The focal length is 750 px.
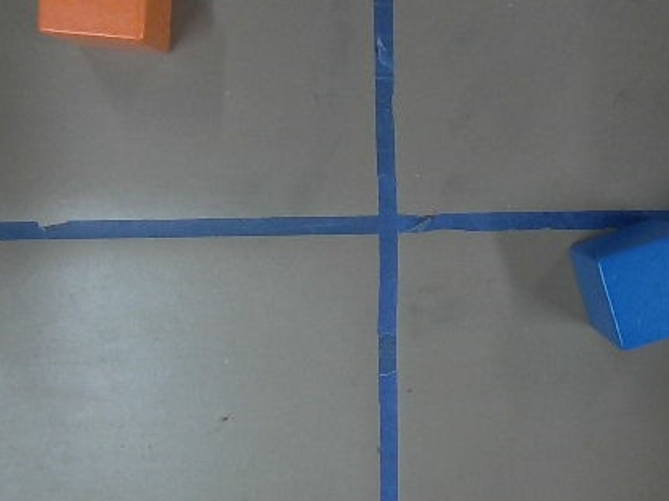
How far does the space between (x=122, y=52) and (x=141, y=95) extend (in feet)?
0.078

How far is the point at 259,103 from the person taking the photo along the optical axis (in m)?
0.399

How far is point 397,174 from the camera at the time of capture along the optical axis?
401 mm

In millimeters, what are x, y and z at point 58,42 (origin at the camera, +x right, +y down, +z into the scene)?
(-144, -108, 398)

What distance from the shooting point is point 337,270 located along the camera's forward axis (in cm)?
40.8

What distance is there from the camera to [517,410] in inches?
16.35

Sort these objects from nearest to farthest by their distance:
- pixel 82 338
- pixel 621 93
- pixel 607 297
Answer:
pixel 607 297 → pixel 621 93 → pixel 82 338

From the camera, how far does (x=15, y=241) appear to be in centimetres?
41.3

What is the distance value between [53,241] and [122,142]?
67mm

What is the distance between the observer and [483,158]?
398mm

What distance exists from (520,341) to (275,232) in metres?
0.148

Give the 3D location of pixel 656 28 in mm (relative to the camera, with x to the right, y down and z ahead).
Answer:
(167, -115, 387)

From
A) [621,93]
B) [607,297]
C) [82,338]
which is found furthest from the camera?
[82,338]

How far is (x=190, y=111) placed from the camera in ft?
1.313

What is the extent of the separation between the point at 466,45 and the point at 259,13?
10.8 centimetres

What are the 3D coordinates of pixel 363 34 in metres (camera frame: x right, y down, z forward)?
(0.015, -0.112, 0.392)

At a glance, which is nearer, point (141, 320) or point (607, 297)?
point (607, 297)

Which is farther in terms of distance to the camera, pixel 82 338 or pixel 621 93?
pixel 82 338

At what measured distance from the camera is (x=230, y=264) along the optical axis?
41.0cm

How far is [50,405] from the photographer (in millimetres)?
424

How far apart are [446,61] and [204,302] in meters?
0.183

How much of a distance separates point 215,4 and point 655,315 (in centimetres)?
27.0
